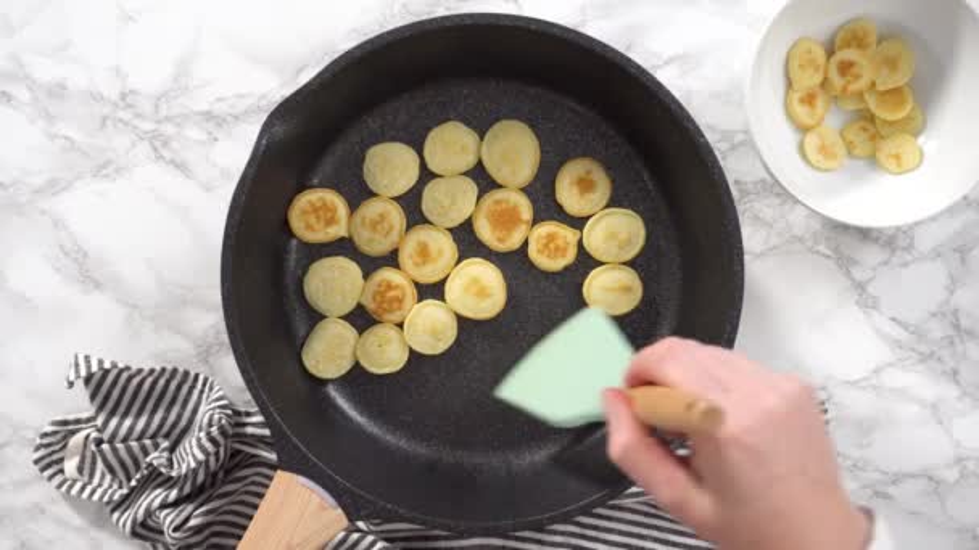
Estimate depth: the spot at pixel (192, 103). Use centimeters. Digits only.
81.5
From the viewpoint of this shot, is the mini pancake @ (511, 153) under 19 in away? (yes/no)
no
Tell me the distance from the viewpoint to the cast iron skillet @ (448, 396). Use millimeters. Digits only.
828
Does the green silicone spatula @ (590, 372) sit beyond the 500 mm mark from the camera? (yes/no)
yes
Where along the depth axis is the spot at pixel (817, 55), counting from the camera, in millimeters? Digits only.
786
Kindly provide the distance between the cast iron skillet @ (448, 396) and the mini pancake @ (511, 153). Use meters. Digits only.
0.144
